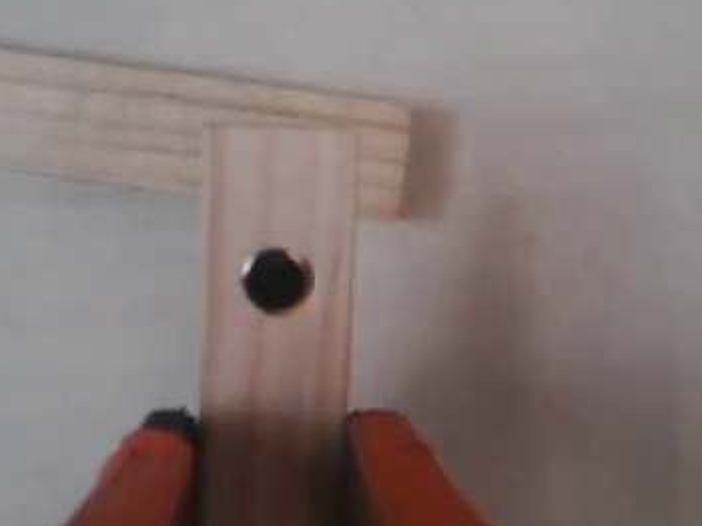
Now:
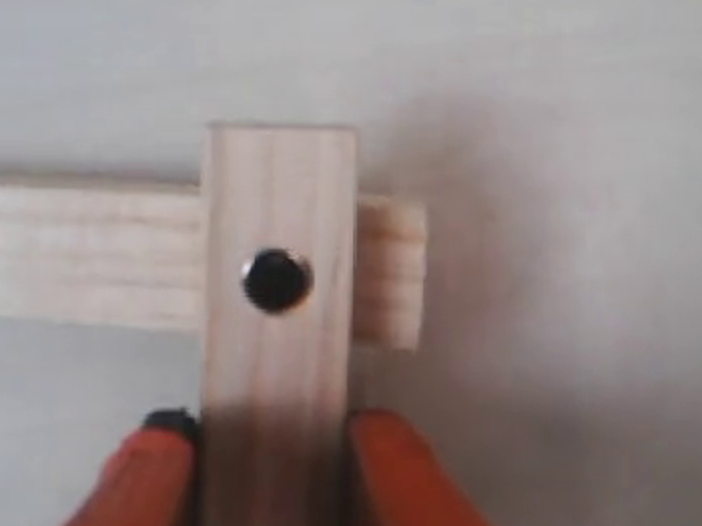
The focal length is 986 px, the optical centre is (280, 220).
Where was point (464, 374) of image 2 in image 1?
[439, 352]
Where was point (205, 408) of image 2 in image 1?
moved
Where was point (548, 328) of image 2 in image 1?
[517, 315]
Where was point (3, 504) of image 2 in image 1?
[9, 442]
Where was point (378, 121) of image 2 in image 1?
[378, 118]
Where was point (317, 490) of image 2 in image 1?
on the gripper
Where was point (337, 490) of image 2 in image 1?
on the gripper
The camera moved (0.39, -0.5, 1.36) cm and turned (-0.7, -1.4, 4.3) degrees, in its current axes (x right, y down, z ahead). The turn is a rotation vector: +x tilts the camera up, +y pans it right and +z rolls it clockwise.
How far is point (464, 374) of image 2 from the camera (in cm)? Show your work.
In image 1: (439, 352)
Lens distortion: small
With the camera's turn undone = (439, 352) rotated by (0.7, 1.4, -4.3) degrees = (473, 327)
Disparity in y = 327 - 374 = -47 px
Pixels from centre = 327 - 220 = 107 px
Depth = (focal length * move down - pixels from centre * move ahead) / disparity = (986 * (-0.5) - 107 * 1.36) / (-47) = (-493 - 145.52) / (-47) = -638.52 / (-47) = 13.6 cm
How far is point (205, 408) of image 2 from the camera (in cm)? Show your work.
In image 1: it moved, so can't triangulate
Depth by eye ≈ 10.6 cm
